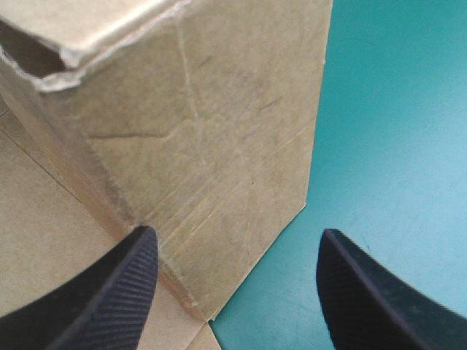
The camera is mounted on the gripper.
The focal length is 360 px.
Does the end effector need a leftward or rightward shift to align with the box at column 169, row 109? left
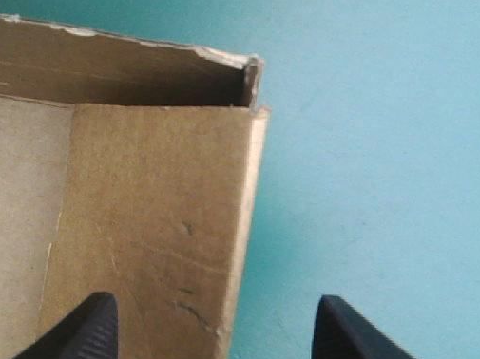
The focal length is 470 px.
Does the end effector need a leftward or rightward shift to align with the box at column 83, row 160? left
